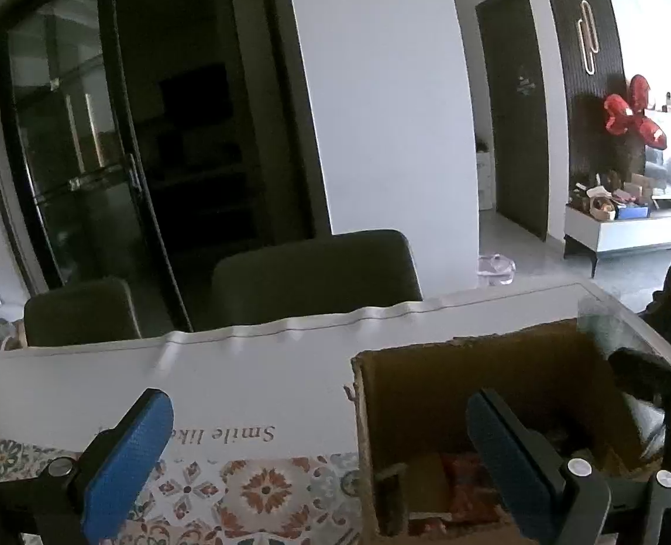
In camera coordinates, the spot at (x=356, y=295) has a depth of 63.4 cm.
The distance of the spot at (x=114, y=517) from the spot at (x=583, y=97) is about 278.8 cm.
From where the picture was taken, the spot at (x=136, y=66) is about 114.9 cm away.
